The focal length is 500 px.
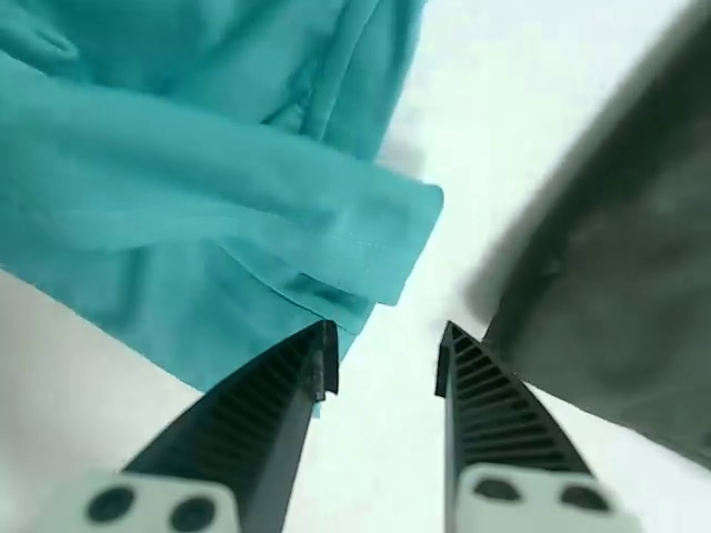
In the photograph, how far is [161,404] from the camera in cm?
20.2

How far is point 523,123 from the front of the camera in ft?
0.531

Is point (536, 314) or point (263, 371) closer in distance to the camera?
point (263, 371)

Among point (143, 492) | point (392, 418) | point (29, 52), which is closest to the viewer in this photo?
point (143, 492)

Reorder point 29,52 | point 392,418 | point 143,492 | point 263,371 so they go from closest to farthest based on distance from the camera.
point 143,492, point 263,371, point 29,52, point 392,418

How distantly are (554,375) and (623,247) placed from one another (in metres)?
0.046

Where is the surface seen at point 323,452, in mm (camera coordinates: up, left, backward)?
(-78, 18, -211)

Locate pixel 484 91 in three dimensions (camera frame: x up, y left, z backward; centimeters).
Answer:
(5.5, -3.7, -15.8)

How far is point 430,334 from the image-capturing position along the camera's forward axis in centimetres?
19.0

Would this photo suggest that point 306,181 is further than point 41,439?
No

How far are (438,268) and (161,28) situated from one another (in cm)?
11.6

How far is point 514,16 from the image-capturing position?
150 mm

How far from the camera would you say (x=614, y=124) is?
0.161 metres

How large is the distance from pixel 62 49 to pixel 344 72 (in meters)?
0.084

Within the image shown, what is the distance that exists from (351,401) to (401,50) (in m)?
0.131

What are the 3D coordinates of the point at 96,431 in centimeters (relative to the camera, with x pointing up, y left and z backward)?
(-6.8, 11.1, -20.6)

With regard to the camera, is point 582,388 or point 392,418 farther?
point 392,418

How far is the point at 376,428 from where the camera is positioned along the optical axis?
0.678ft

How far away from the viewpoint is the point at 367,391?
0.200 metres

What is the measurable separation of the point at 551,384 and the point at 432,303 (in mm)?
49

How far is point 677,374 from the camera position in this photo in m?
0.160

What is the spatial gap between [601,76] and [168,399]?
0.194m

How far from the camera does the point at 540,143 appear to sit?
164 mm
